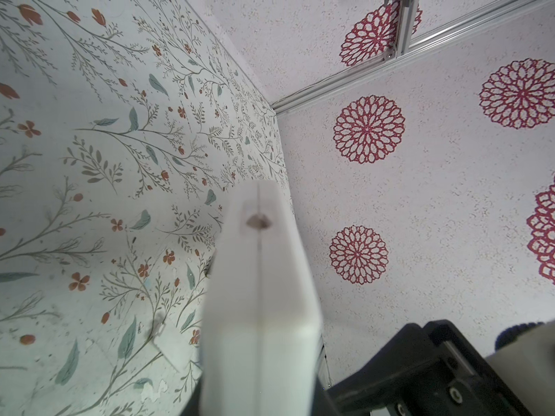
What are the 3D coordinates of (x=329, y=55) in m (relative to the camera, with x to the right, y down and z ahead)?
(0.149, -0.423, 0.699)

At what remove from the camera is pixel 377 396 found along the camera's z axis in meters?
0.149

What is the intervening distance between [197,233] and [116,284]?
12.3 centimetres

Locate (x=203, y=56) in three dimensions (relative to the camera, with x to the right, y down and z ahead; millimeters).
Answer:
(-143, -270, 430)

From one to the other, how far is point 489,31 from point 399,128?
0.302 meters

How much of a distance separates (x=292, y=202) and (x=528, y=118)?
637 mm

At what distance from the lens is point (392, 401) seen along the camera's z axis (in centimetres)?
16.2

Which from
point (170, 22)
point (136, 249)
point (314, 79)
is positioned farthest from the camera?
point (314, 79)

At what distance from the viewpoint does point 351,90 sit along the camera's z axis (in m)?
0.797

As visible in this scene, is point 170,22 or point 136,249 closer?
point 136,249

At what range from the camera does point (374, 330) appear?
721 mm

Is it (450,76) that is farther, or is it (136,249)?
(450,76)

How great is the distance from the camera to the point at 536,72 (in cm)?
63.0

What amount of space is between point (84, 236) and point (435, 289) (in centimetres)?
79.4

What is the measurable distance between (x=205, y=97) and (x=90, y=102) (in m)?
0.222

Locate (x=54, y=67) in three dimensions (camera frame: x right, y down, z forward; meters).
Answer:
(-0.193, -0.114, 0.185)

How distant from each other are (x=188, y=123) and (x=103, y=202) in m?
0.185

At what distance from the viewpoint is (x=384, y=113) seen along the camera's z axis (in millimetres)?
755

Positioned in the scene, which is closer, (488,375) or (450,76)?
(488,375)

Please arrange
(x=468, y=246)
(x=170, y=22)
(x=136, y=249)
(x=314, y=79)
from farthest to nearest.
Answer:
1. (x=314, y=79)
2. (x=468, y=246)
3. (x=170, y=22)
4. (x=136, y=249)

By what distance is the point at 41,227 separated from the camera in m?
0.156

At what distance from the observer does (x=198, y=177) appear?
340mm

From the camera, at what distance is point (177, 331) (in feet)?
0.817
